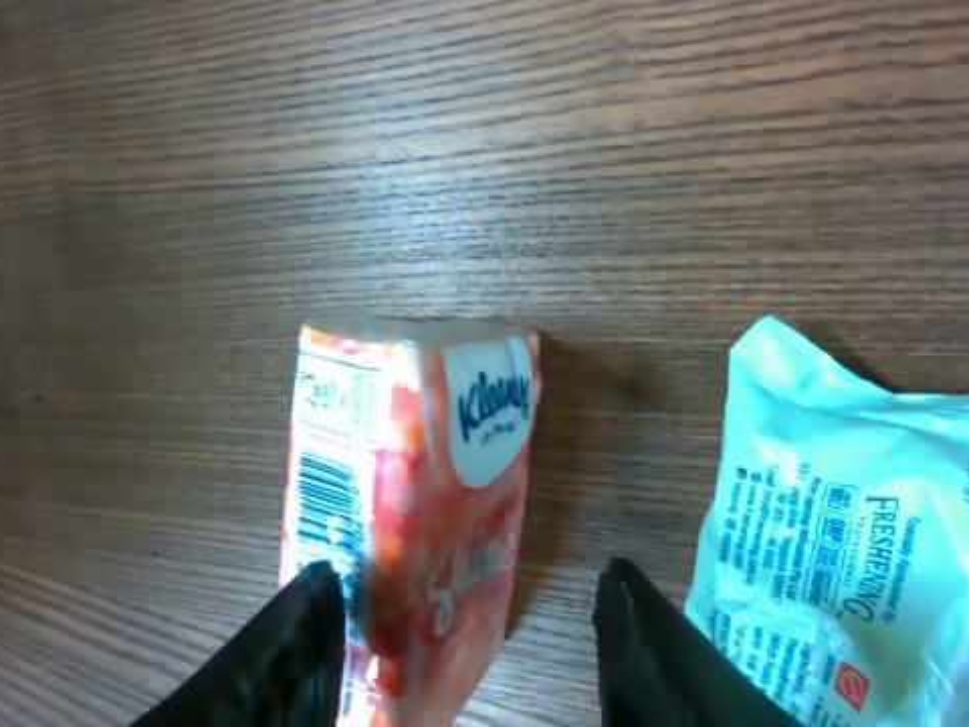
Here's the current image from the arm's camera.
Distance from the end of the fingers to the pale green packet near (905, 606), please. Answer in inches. About 2.4 inches from the pale green packet near (905, 606).
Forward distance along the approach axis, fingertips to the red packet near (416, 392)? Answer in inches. 0.3 inches along the approach axis.
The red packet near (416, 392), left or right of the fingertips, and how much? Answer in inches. 0.3 inches left.
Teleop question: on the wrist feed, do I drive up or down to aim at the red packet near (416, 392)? The answer is up.
